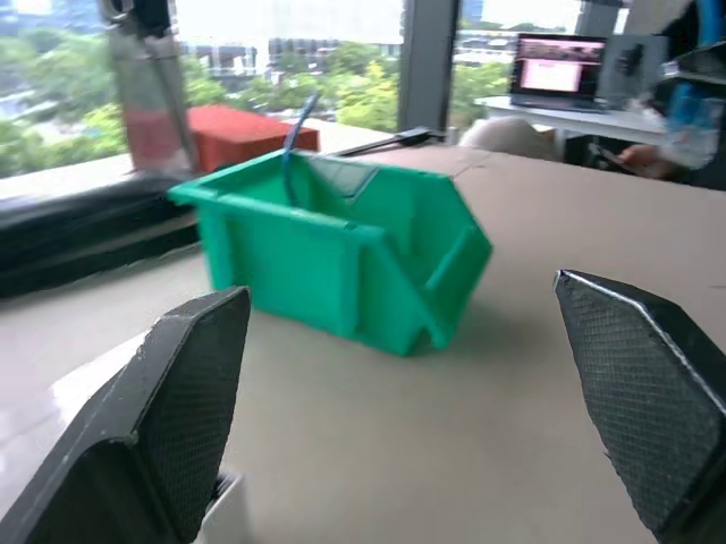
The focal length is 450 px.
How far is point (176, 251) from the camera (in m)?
0.393
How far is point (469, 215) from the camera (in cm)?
31.2
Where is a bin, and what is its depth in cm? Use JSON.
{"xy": [339, 248], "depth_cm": 24.1}
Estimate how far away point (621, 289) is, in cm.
8.1
